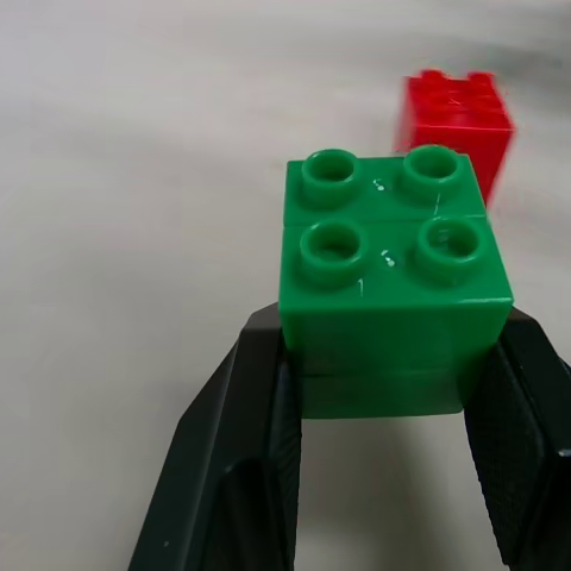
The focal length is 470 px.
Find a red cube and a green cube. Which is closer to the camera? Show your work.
Red cube: pixel (457, 113), depth ≈ 13.8 cm
Green cube: pixel (396, 292), depth ≈ 6.8 cm
Comparison: 6.8 < 13.8
Answer: green cube
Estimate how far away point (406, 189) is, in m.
0.080
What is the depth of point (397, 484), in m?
0.087
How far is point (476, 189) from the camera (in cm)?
8.0
